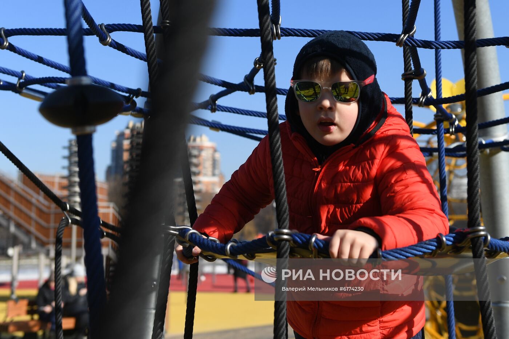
depth reading for the boy seen at <339, 184> = 5.5 ft
estimated depth of the black knit hat seen at <357, 70> = 5.6 ft
camera proximity the point at <179, 71> vs the point at <327, 55> = The point at <179, 71>
relative depth the point at <344, 86> wrt the point at <148, 222> = 2.3 ft
the sunglasses seen at <335, 88> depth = 5.5 ft
line length the boy seen at <339, 184> to the black knit hat seen at <357, 70> = 0.8 ft
